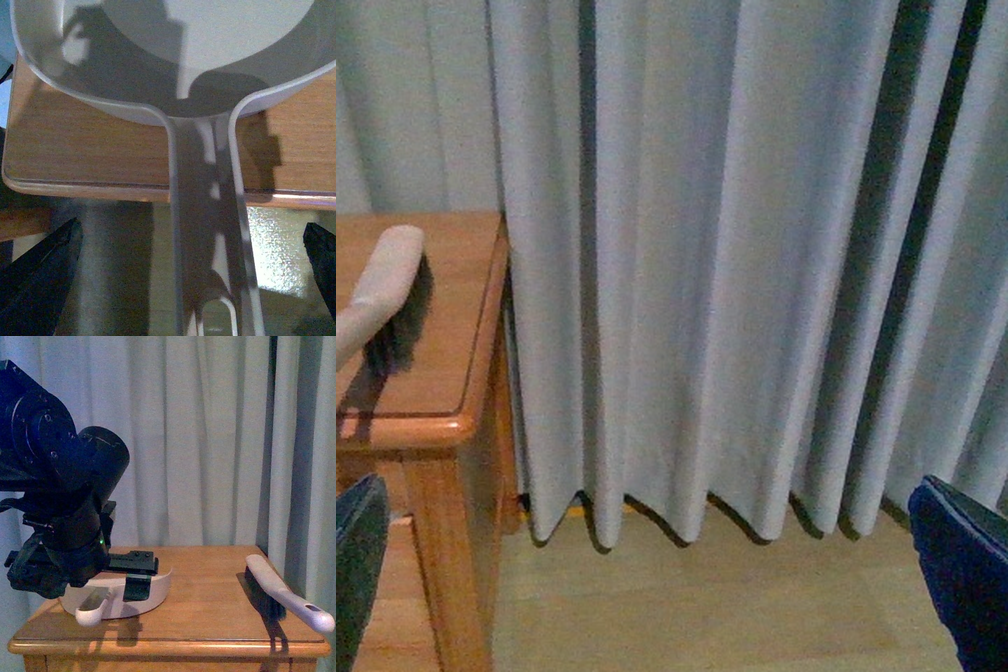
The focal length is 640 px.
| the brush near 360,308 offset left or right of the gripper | Left by 15.0 centimeters. |
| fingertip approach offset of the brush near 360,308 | 27.5 centimeters. |
